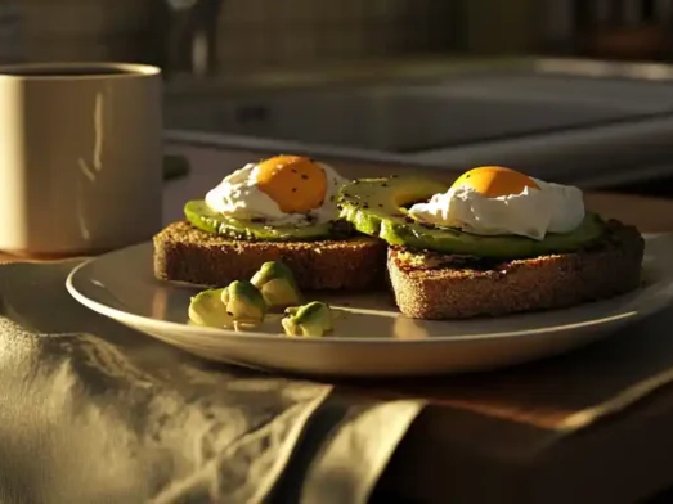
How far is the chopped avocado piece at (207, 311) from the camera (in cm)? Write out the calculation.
Edge pixels: (188, 317), (232, 317)
Physical size ≈ 2.0 cm
Apparent size = 232 - 188 = 44 px
Focal length ≈ 1630 px
Distance = focal length × physical size / apparent size = 1630 × 2.0 / 44 = 74.1 cm
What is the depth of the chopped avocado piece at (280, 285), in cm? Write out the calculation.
Edge pixels: (265, 262), (295, 306)
Physical size ≈ 2.5 cm
Apparent size = √((295 - 265)² + (306 - 262)²) = 53 px
Distance = focal length × physical size / apparent size = 1630 × 2.5 / 53 = 76.9 cm
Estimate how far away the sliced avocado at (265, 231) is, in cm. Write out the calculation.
Edge pixels: (183, 210), (351, 234)
Physical size ≈ 8.7 cm
Apparent size = √((351 - 183)² + (234 - 210)²) = 170 px
Distance = focal length × physical size / apparent size = 1630 × 8.7 / 170 = 83.4 cm
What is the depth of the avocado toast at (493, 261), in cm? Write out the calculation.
Edge pixels: (385, 261), (643, 236)
Physical size ≈ 12.0 cm
Apparent size = √((643 - 385)² + (261 - 236)²) = 259 px
Distance = focal length × physical size / apparent size = 1630 × 12.0 / 259 = 75.5 cm
